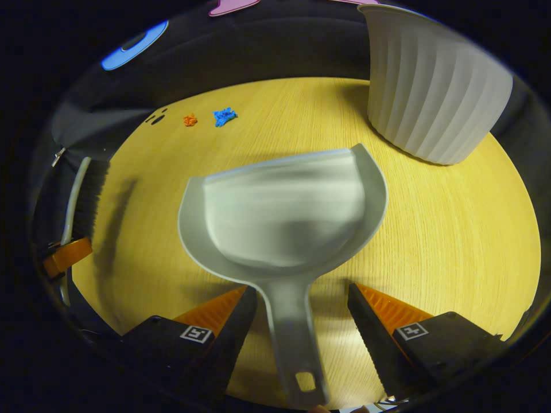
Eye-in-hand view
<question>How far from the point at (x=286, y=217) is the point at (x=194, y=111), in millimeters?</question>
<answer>It comes to 392 millimeters.</answer>
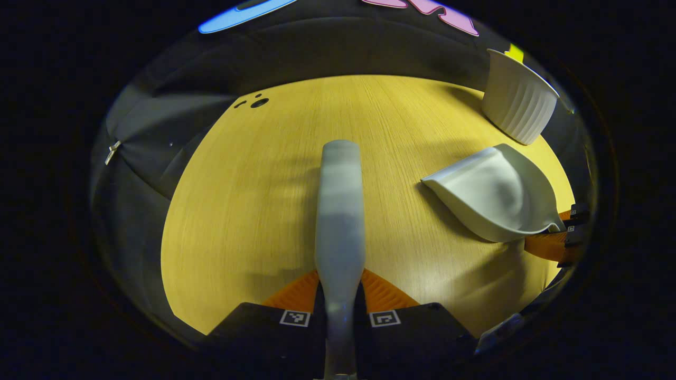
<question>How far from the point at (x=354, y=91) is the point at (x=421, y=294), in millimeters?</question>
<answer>It comes to 446 millimeters.</answer>
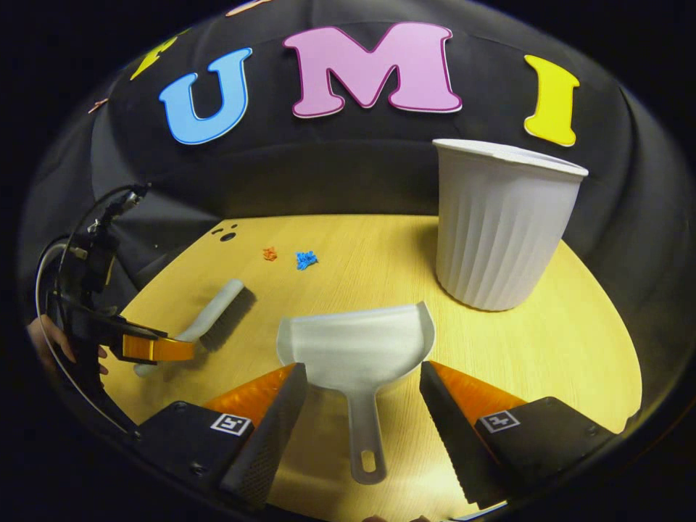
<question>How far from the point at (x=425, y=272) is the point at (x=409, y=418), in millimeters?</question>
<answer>It comes to 272 millimeters.</answer>
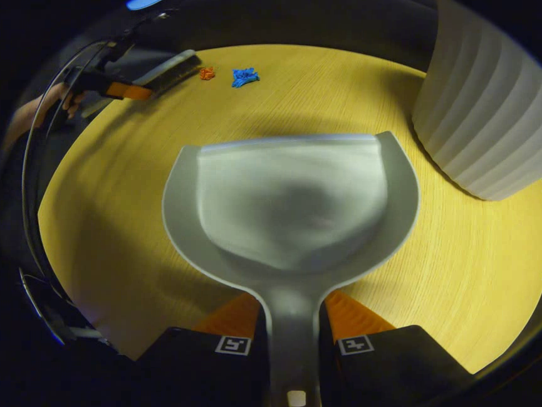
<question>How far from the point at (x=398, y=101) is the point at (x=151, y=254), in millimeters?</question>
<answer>It comes to 354 millimeters.</answer>
